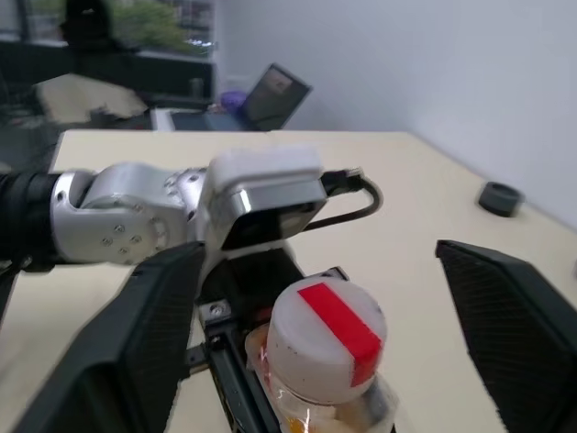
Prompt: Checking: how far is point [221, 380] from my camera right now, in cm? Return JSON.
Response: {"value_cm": 14.2}

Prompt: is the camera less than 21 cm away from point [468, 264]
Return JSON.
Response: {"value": true}

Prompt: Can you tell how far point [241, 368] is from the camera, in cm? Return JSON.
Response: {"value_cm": 14.3}

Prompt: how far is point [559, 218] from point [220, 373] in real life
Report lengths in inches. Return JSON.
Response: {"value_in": 27.4}

